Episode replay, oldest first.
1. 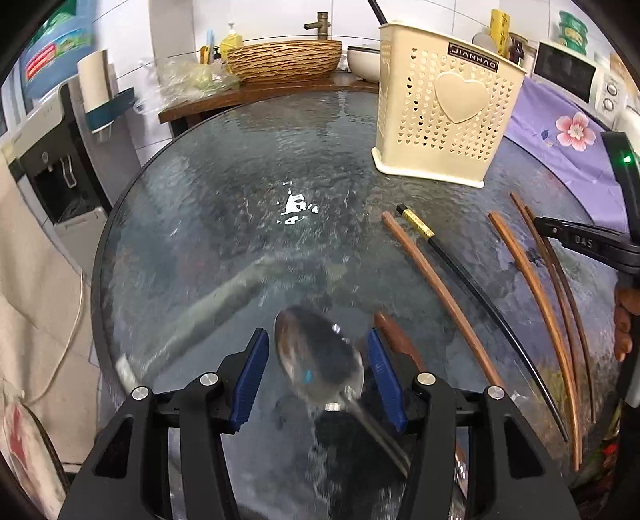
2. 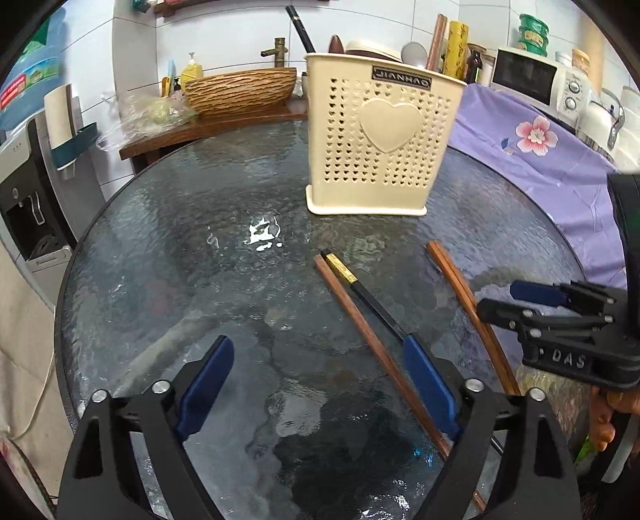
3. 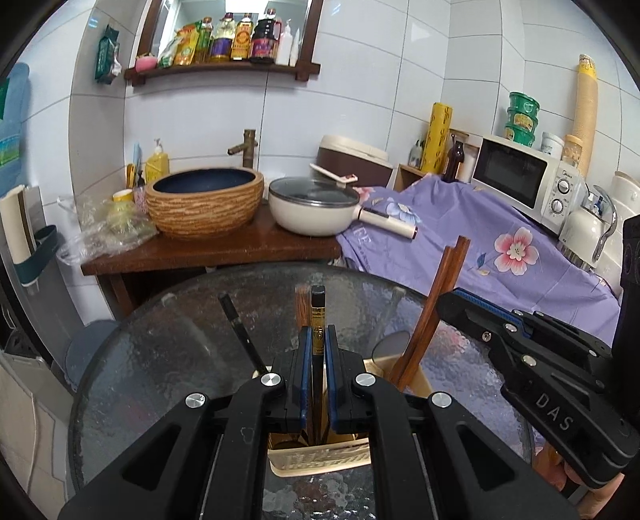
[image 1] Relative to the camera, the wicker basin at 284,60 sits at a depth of fifty centimetres.
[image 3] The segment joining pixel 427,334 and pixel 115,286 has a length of seventy-nine centimetres.
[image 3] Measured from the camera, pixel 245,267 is fifty-six centimetres away.
